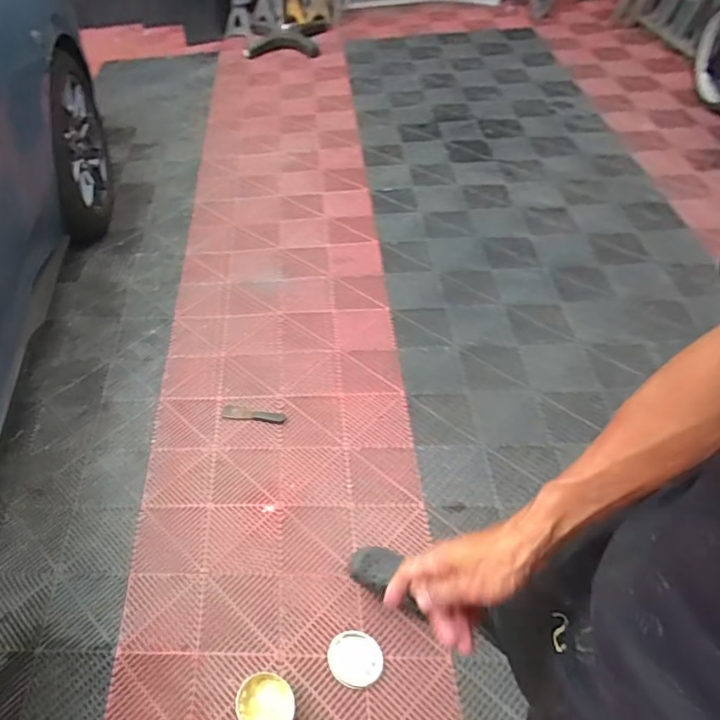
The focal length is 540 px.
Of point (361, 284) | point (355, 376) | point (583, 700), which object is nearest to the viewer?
point (583, 700)

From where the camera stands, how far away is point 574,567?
0.584 meters

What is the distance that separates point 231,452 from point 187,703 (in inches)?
27.50

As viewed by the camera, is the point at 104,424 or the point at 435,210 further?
the point at 435,210

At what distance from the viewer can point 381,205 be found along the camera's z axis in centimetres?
262.6

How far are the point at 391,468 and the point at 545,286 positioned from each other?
106.8cm

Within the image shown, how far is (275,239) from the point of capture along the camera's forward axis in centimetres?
242.4

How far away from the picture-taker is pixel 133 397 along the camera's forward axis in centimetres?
174.5

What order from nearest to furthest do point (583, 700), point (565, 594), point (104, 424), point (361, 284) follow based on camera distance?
1. point (583, 700)
2. point (565, 594)
3. point (104, 424)
4. point (361, 284)

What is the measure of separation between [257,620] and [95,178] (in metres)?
2.061

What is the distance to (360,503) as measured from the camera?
1.544m

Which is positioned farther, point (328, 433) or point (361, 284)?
point (361, 284)

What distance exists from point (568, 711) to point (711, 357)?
336 millimetres

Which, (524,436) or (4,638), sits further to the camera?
(524,436)

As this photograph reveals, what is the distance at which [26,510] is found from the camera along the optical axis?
1404 millimetres

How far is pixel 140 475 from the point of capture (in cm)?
151.8

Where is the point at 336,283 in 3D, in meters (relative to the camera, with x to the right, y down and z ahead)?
(-0.111, -0.297, 2.233)

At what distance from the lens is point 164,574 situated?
4.300ft

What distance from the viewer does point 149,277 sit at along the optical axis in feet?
7.208

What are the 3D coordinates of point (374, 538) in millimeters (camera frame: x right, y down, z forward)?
(33, 489, 1475)

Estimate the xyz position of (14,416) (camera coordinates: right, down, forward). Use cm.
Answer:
(-116.7, 18.6, 164.3)

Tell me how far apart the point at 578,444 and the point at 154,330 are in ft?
4.821

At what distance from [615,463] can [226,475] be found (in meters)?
1.235
